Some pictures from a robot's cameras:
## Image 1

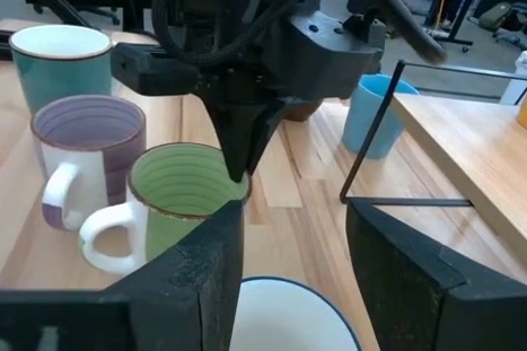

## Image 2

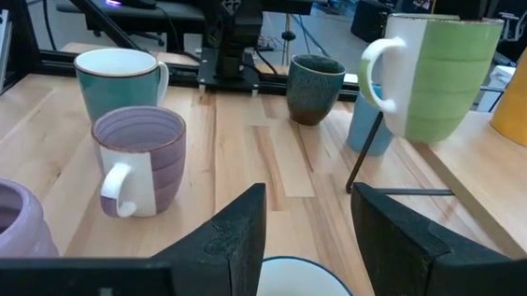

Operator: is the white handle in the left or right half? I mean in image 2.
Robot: left
